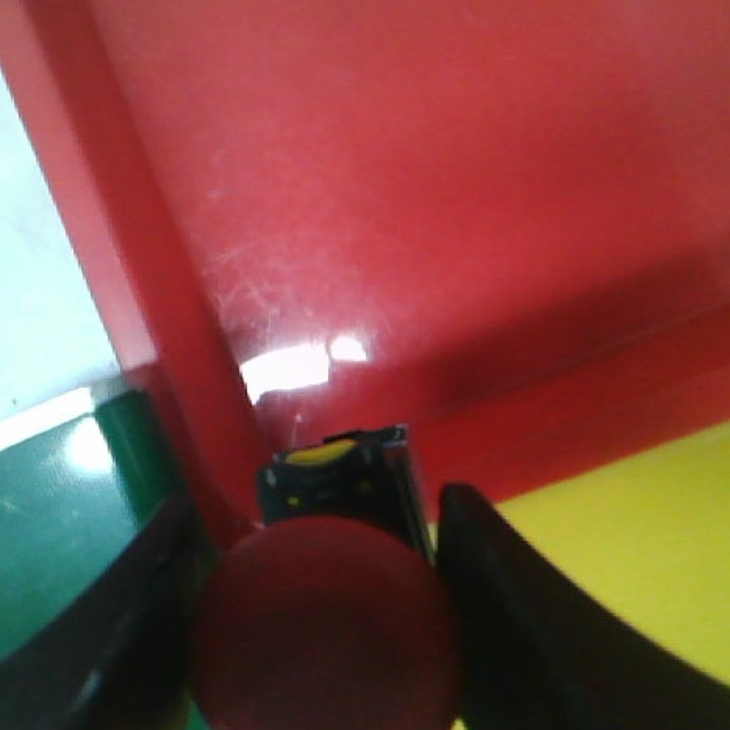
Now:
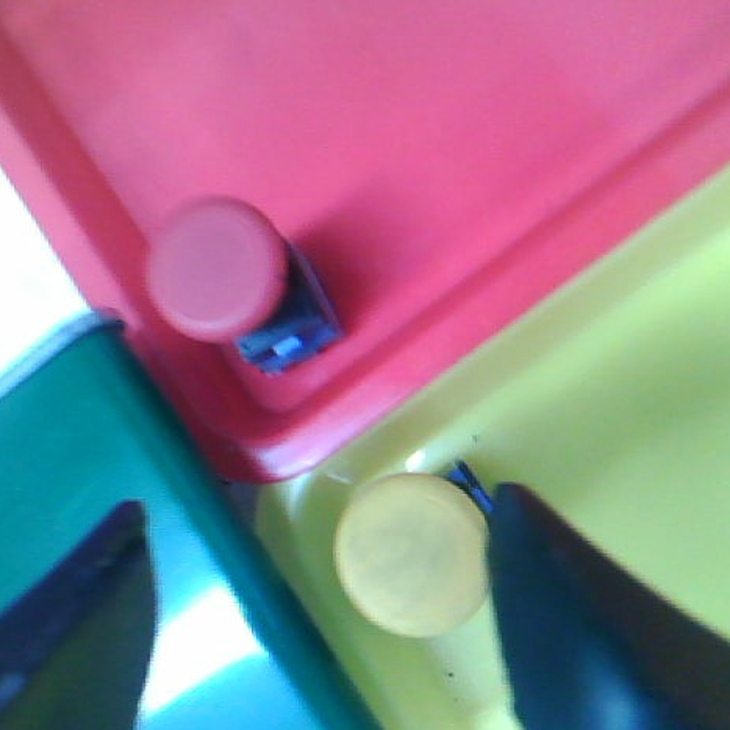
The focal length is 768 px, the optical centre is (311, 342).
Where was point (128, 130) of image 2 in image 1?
[172, 82]
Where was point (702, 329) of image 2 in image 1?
out of view
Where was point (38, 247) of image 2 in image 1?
[34, 192]
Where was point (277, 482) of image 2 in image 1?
hidden
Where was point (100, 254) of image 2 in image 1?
[121, 253]
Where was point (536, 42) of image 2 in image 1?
[679, 127]
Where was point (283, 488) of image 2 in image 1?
hidden
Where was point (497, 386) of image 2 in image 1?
[523, 493]
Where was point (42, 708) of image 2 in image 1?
on the gripper
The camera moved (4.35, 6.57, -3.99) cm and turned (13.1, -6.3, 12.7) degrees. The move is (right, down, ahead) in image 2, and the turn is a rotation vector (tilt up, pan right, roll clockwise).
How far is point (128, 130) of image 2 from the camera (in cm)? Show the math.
Same point in image 1: (172, 82)
Lens distortion: small
Without the rotation = (172, 82) rotated by (-13.1, 6.3, -12.7) degrees = (230, 293)
Shift in y = 293 - 130 = 163 px
Pixels from centre = 293 - 342 = -49 px
Depth = (focal length * move down - pixels from centre * move ahead) / shift = (768 * 6.57 - (-49) * (-3.99)) / 163 = (5045.76 - 195.51) / 163 = 4850.25 / 163 = 29.8 cm
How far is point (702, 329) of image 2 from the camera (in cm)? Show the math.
Same point in image 1: out of view, so can't triangulate
Estimated depth ≈ 24.4 cm
